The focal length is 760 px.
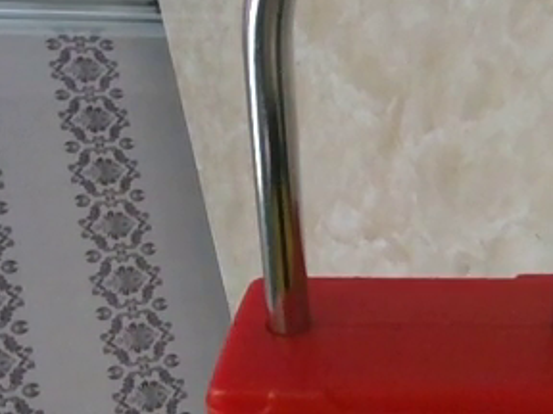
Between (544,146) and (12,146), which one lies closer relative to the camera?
(544,146)

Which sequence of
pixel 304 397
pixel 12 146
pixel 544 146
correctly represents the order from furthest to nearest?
pixel 12 146
pixel 544 146
pixel 304 397

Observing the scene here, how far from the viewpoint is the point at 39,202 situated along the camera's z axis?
0.792 meters

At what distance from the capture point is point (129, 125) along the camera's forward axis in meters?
0.854

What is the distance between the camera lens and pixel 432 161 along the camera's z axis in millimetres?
410

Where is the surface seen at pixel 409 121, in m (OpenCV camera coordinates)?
(0.076, -0.048, 0.426)

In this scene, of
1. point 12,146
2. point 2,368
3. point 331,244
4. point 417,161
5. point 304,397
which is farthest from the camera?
point 12,146

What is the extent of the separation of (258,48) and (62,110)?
79.9cm

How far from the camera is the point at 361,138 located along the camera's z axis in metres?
0.477

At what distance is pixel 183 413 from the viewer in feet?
2.513

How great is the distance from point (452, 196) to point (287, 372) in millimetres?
341

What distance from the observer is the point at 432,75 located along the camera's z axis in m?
0.403

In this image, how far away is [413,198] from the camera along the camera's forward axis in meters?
0.430

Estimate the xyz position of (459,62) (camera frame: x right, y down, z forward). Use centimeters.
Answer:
(9.4, -7.4, 38.1)

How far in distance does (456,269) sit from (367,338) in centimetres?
33.9

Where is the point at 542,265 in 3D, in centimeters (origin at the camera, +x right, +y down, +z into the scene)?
(12.4, 2.7, 34.0)

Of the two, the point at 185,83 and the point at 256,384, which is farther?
the point at 185,83

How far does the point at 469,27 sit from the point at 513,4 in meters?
0.033

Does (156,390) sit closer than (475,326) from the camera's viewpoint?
No

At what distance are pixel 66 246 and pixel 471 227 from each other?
50.6 centimetres

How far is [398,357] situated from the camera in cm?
6.9

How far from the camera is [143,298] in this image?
2.600 ft

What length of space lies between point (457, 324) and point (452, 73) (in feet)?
1.091
